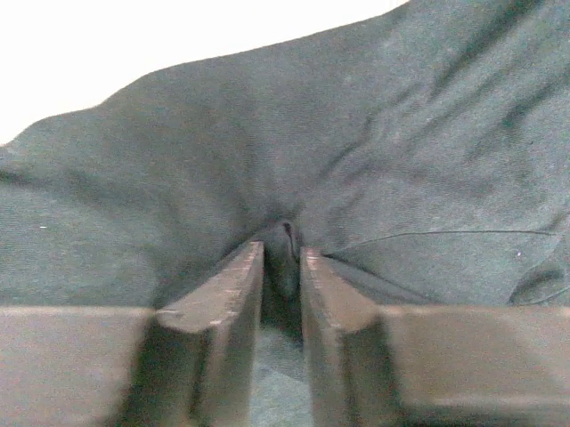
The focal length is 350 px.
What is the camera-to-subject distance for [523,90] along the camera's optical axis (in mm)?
135

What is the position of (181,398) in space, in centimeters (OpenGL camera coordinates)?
(-1.7, -2.9, -5.4)

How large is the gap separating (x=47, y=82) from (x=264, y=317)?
0.136 meters

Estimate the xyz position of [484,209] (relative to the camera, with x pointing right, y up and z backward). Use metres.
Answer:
(0.085, 0.002, -0.149)

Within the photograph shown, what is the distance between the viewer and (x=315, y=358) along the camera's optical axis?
9.7 centimetres

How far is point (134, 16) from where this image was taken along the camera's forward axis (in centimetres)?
13.4

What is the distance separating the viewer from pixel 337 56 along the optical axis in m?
0.135

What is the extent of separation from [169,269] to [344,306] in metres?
0.105

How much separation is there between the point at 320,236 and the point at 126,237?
0.085 meters

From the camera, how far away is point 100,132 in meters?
0.140

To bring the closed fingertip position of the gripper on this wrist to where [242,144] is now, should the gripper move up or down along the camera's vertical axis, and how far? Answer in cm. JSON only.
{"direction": "up", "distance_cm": 4.6}

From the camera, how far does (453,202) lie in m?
0.149

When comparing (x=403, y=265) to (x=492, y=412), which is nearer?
(x=492, y=412)

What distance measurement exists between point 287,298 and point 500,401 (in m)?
0.136

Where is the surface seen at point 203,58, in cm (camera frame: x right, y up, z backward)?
(-3.3, 6.3, -14.0)

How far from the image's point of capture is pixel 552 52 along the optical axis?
13.2cm

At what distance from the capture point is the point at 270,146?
14.5 cm

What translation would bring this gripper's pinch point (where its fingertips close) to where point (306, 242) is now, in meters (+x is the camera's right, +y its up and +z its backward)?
(0.012, 0.005, -0.008)

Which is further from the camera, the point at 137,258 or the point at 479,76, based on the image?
the point at 137,258

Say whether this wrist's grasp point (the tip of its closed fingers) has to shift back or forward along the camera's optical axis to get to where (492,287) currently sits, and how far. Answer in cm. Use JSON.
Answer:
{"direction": "forward", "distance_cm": 2.0}

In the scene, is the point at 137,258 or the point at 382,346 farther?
the point at 137,258

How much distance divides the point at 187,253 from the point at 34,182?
2.70 inches

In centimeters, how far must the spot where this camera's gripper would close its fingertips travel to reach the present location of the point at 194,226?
4.0

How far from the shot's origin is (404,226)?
15.4cm

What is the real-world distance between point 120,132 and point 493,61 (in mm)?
150
